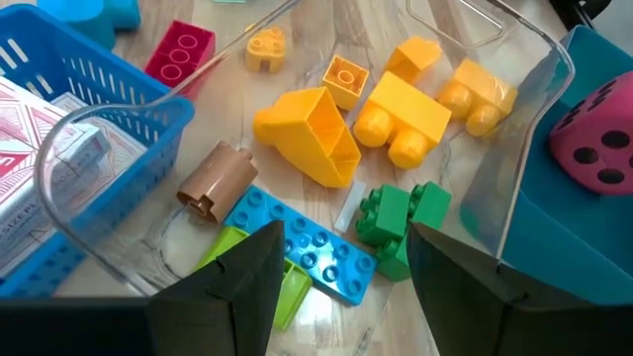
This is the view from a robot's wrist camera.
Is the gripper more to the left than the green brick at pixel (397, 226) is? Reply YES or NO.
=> YES
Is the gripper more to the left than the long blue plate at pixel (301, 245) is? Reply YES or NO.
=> NO
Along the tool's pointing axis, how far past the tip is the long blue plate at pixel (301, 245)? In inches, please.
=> approximately 3.0 inches
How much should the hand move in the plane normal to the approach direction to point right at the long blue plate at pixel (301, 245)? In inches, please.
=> left by 0.8 inches and down by 2.1 inches
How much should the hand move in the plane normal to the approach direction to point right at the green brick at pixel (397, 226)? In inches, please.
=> right by 1.5 inches and down by 1.6 inches
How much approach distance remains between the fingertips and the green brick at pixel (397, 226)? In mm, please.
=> approximately 82 millimeters
